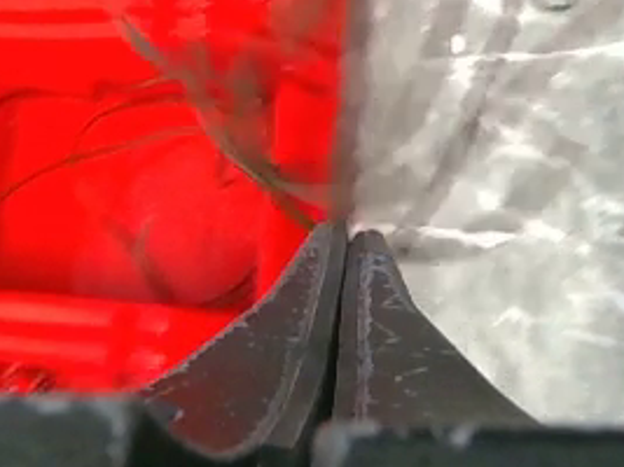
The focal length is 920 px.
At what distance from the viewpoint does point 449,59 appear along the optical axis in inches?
15.66

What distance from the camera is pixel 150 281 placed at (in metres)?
0.415

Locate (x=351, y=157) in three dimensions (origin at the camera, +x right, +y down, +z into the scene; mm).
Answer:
(18, -34, 403)

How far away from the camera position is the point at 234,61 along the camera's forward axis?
36.3 centimetres

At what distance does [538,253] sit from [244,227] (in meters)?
0.128

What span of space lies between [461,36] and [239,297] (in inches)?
5.92

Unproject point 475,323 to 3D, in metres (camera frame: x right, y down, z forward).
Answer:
(0.068, 0.036, 0.377)

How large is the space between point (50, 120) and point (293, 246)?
5.99 inches

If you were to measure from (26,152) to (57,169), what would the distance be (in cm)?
1.8

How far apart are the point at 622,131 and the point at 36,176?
0.872 feet

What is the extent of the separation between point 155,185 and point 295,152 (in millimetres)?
86

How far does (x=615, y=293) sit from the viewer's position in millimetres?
364

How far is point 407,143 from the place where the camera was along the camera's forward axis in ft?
1.303

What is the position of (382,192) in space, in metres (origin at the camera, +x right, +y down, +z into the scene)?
(0.031, -0.018, 0.397)

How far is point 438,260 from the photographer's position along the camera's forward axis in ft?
1.266

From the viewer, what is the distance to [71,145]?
1.427 ft

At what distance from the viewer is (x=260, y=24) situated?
358 mm

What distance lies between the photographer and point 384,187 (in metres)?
0.396
